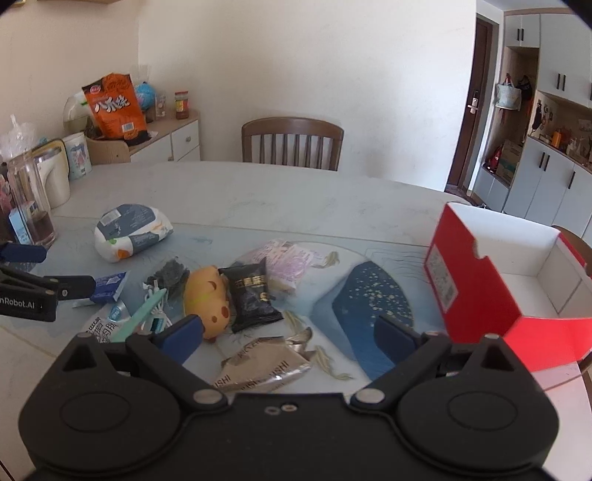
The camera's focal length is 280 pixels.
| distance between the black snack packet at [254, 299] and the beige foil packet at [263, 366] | 9.1 cm |
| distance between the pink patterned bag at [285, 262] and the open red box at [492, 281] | 22.7 cm |
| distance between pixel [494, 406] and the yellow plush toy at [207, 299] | 25.1 cm |
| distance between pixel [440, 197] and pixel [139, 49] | 149.7 cm |
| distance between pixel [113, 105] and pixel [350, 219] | 76.9 cm |
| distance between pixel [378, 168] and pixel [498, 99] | 216.6 cm |
